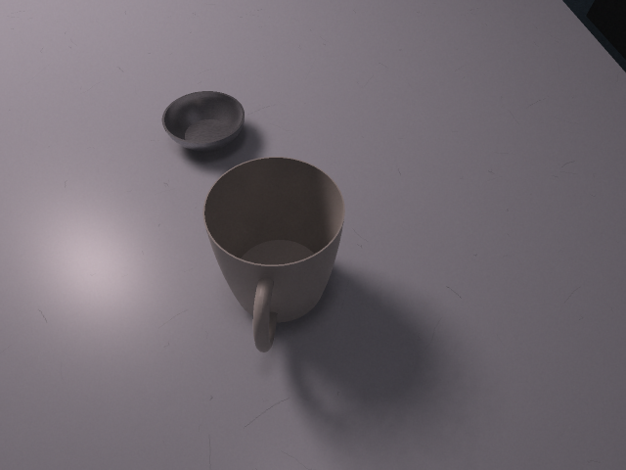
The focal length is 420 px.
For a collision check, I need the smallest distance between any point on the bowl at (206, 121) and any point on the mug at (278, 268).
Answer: 4.5 inches
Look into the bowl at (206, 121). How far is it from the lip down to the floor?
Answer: 1.0 inches
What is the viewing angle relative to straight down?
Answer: 36 deg
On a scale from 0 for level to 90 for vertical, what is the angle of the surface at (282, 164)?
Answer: 89 deg
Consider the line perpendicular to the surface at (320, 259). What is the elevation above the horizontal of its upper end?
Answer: 1 deg
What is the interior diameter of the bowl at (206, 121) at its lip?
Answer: 3.2 inches
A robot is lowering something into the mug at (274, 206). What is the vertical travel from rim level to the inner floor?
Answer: 3.7 inches
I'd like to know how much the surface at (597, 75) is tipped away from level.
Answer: 0 deg
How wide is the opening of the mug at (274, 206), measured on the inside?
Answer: 3.6 inches
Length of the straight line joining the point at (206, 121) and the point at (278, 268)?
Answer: 11.0 inches
